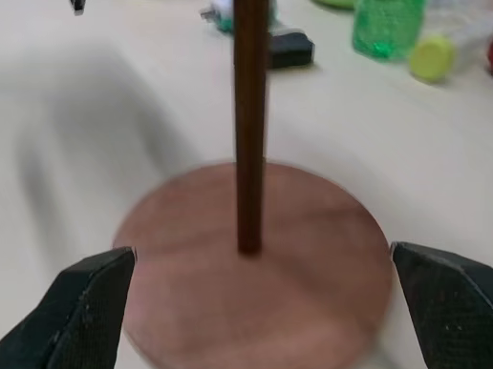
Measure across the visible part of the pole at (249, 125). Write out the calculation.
Real size ≈ 1.1 cm
Edges: (235, 125), (265, 125)
Apparent size = 265 − 235 = 30 px
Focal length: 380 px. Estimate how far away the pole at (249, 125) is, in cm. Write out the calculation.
Depth = focal length × real size ÷ apparent size = 380 × 1.1 ÷ 30 = 13.9 cm
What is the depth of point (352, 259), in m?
0.185
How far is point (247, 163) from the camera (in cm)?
14.8
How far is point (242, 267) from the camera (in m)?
0.182
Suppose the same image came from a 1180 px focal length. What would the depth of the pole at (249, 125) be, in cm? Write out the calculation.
Depth = focal length × real size ÷ apparent size = 1180 × 1.1 ÷ 30 = 43.3 cm
